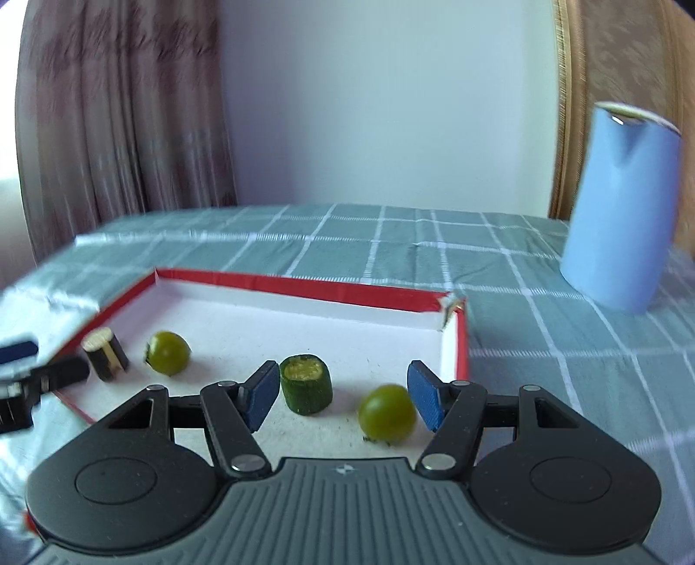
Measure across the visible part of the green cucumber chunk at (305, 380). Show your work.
Physical size ~ 4.1 cm
Edges: (301, 354), (312, 415)
Size in pixels = sqrt((312 - 301)**2 + (415 - 354)**2) = 62 px
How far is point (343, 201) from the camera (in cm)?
116.0
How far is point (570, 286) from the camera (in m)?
0.330
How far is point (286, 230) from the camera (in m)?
0.498
